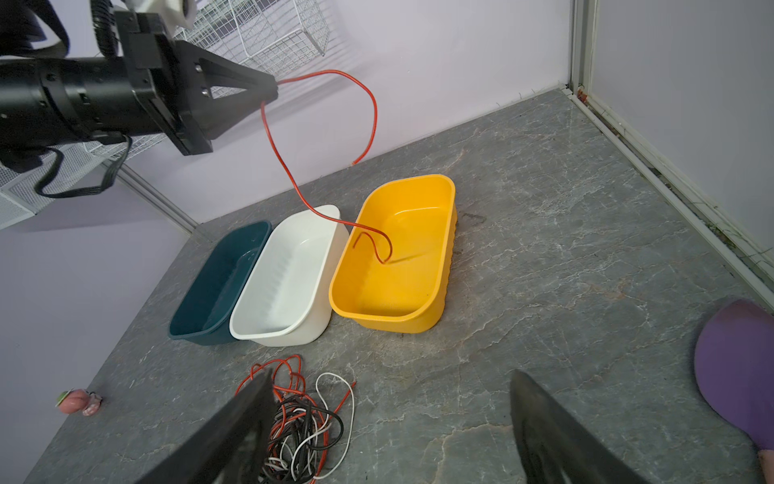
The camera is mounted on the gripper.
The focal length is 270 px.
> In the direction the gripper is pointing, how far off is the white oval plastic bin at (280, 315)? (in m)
0.311 m
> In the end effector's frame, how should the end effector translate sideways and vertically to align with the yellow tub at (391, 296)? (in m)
right by 0.004 m and down by 0.179 m
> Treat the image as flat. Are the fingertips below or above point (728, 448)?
above
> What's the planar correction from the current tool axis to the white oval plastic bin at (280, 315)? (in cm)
left by 19.4 cm and down by 25.4 cm
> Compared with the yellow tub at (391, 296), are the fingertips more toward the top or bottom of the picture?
bottom
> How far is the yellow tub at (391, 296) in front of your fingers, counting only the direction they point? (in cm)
26.5 cm
